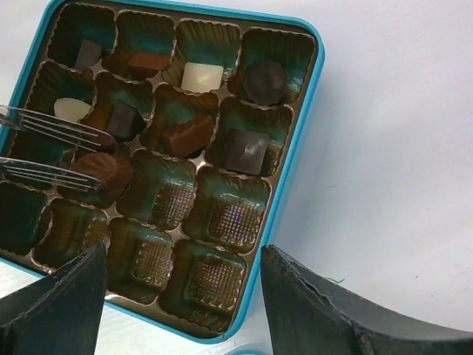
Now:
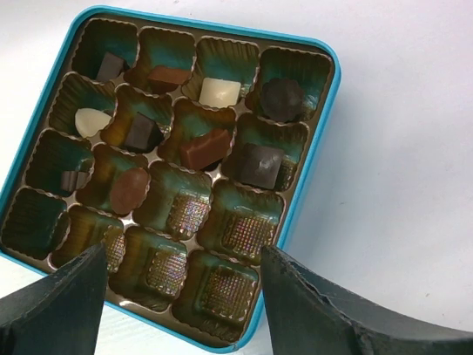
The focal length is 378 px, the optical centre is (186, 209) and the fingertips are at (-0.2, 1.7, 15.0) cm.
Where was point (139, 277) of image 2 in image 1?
[126, 270]
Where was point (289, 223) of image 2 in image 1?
[276, 209]
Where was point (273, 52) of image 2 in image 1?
[254, 33]
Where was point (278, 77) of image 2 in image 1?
[261, 59]
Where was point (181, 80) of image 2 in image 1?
[161, 65]
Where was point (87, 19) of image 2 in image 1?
[61, 4]
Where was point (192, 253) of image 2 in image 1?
[177, 243]
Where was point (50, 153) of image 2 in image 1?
[29, 145]
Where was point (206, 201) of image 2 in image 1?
[191, 189]
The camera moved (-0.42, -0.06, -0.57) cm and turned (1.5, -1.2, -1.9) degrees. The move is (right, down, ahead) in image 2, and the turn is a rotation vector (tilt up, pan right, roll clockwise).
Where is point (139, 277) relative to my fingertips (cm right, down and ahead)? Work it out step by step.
Match in image 1: (126, 270)
Lens distortion: small
Corrected for the turn = (126, 270) rotated by (-1.5, 1.2, 1.9) degrees = (132, 278)
Shift in x = 132 - 139 = -7 px, too small to triangulate
Depth by eye ≈ 25.7 cm
Right of the camera = (x - centre x) · depth / focal length = (139 - 186) · 25.7 / 378 = -3.2 cm
Down from the camera = (y - centre y) · depth / focal length = (277 - 209) · 25.7 / 378 = 4.6 cm
Offset = (right, down, depth) - fingertips = (-3.2, 4.6, 25.7) - (-0.2, 1.7, 15.0) = (-3.0, 2.9, 10.7) cm
Would the fingertips close on that exact spot? no
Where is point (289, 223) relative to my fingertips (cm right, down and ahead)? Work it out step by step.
Match in image 1: (276, 209)
Lens distortion: small
Corrected for the turn = (276, 209) rotated by (-1.5, 1.2, 1.9) degrees = (284, 222)
Shift in x = 284 - 289 = -5 px, too small to triangulate
Depth by eye ≈ 19.8 cm
Right of the camera = (x - centre x) · depth / focal length = (289 - 186) · 19.8 / 378 = 5.4 cm
Down from the camera = (y - centre y) · depth / focal length = (223 - 209) · 19.8 / 378 = 0.7 cm
Offset = (right, down, depth) - fingertips = (5.4, 0.7, 19.8) - (-0.2, 1.7, 15.0) = (5.6, -1.0, 4.8) cm
Would the fingertips close on that exact spot? no
